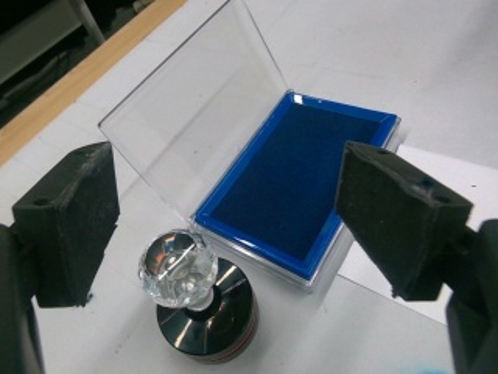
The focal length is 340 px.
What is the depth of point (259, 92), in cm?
26.0
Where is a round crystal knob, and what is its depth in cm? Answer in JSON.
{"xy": [179, 261], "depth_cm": 14.0}
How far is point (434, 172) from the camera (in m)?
0.215
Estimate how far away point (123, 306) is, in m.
0.215
